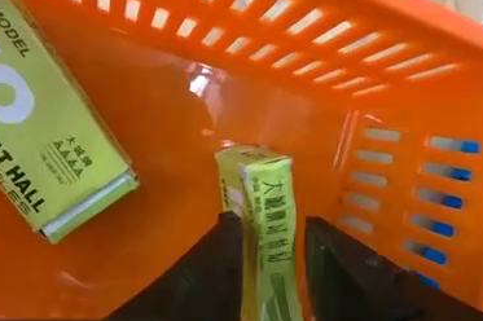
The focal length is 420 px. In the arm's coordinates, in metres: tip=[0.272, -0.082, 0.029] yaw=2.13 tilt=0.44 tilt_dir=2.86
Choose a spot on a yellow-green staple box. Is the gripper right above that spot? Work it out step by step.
Yellow-green staple box: at (266, 249)
Going straight down, the gripper lands at: (275, 233)
Offset right in the picture ~ -0.006 m
Offset up in the picture ~ -0.002 m
Picture right, in the arm's axes = (cos(yaw), sin(yaw)) = (cos(2.13), sin(2.13)) = (-0.531, 0.848)
Picture up, in the arm's axes = (-sin(yaw), cos(yaw)) = (-0.848, -0.531)
Move = offset right * picture right + offset up * picture up = -0.006 * (-0.531, 0.848) + (-0.002) * (-0.848, -0.531) = (0.005, -0.004) m
Goal = tip + move = (0.272, -0.082) + (0.005, -0.004) = (0.277, -0.086) m
Length of the move = sqrt(0.005**2 + (-0.004)**2) = 0.006 m
Lined up (within 0.02 m)? 0.006 < 0.02, so yes
